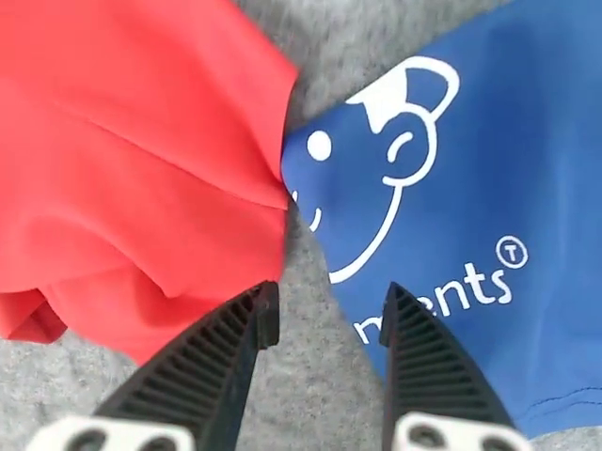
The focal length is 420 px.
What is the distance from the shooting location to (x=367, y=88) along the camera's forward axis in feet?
0.512

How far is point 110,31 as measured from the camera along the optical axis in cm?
16.2

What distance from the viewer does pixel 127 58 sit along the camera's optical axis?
0.164 m

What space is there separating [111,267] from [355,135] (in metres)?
0.111

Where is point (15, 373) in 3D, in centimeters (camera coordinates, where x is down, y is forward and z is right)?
(6.8, 19.5, -13.6)

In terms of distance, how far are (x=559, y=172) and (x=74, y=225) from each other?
0.179m

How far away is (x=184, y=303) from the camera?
0.177 meters

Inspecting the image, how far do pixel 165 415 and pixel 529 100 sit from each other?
0.137 metres

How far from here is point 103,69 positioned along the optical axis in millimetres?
164

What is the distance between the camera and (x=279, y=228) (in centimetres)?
18.1

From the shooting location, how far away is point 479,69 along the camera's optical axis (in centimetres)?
14.1

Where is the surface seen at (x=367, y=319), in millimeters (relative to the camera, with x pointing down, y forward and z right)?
(39, 175, 23)

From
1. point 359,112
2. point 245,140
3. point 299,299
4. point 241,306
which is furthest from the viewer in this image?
point 299,299

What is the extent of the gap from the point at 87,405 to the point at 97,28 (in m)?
0.166

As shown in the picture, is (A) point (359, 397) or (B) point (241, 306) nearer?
(B) point (241, 306)

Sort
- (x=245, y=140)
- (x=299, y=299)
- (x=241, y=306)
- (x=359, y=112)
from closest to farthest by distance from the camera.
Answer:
(x=241, y=306)
(x=359, y=112)
(x=245, y=140)
(x=299, y=299)

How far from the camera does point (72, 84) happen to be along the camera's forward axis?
164 mm

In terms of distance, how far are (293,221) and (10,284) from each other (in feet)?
0.383

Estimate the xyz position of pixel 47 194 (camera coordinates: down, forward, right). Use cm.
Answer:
(-1.2, 16.6, -10.3)

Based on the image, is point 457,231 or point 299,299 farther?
point 299,299

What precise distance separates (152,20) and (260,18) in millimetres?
41

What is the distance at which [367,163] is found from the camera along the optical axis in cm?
15.3
